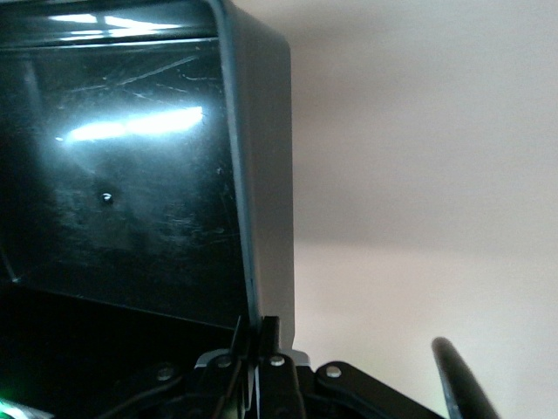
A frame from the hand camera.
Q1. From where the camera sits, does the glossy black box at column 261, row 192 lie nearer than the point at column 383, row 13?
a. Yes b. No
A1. a

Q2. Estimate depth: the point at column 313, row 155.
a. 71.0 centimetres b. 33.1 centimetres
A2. b

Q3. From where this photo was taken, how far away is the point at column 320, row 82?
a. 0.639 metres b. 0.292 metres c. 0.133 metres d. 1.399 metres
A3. b

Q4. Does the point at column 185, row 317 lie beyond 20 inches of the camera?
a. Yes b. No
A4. b

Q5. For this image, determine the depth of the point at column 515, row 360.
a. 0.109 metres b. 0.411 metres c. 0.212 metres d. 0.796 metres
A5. b

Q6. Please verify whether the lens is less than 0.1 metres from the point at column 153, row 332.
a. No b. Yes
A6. a

